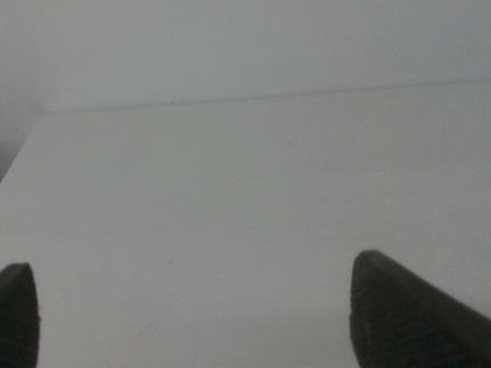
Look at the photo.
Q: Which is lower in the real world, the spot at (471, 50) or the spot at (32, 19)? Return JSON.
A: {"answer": "spot at (471, 50)"}
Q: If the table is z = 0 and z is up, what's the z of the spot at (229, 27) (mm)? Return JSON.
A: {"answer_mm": 91}
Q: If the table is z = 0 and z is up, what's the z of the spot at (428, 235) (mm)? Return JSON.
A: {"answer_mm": 0}
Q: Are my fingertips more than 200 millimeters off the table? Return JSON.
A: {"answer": false}
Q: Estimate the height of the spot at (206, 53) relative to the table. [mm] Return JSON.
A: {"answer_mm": 64}
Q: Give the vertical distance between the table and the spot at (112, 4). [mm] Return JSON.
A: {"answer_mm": 129}
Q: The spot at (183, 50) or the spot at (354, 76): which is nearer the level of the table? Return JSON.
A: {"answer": "spot at (354, 76)"}
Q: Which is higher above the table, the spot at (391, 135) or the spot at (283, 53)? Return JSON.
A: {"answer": "spot at (283, 53)"}
